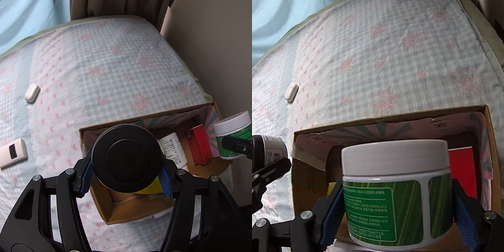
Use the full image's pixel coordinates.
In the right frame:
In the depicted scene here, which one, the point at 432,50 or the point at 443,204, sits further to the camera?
the point at 432,50

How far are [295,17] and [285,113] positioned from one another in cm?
73.7

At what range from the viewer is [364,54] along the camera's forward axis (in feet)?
1.275

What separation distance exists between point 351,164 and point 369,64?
1.099ft

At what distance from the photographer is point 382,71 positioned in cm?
35.6

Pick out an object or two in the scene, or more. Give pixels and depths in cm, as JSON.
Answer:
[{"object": "green label", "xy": [396, 192], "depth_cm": 7.0}, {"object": "box", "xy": [489, 159], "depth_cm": 15.8}]

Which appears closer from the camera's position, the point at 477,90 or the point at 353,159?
the point at 353,159

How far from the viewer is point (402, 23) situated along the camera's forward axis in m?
0.373

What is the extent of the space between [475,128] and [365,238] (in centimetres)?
22.2

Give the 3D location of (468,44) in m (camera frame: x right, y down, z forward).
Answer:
(0.181, -0.176, 0.286)

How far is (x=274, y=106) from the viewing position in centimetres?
52.6

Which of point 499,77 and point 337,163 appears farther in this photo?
point 337,163

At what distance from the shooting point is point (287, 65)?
1.824ft

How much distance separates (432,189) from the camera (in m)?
0.072

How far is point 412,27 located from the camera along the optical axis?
1.174 feet

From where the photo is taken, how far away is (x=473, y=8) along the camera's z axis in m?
0.318

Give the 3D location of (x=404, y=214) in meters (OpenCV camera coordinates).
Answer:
(0.011, 0.041, 0.069)

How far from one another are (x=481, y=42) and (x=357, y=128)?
11.92 inches
